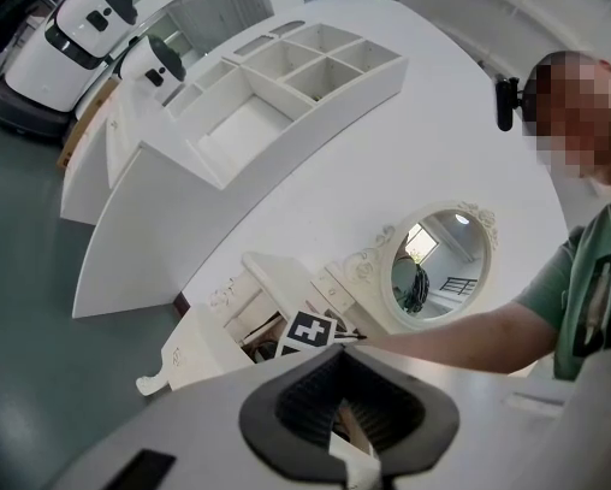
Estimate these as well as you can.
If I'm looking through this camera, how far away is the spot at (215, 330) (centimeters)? 22.3 cm, roughly.
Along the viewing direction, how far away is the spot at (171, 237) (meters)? I'd estimate 0.703 m.
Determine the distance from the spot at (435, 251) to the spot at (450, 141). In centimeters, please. It's about 66.3 cm.
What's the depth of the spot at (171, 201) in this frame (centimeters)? That's 58.7 cm.
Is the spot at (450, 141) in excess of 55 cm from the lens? yes
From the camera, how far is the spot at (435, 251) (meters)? 0.727 m or so.
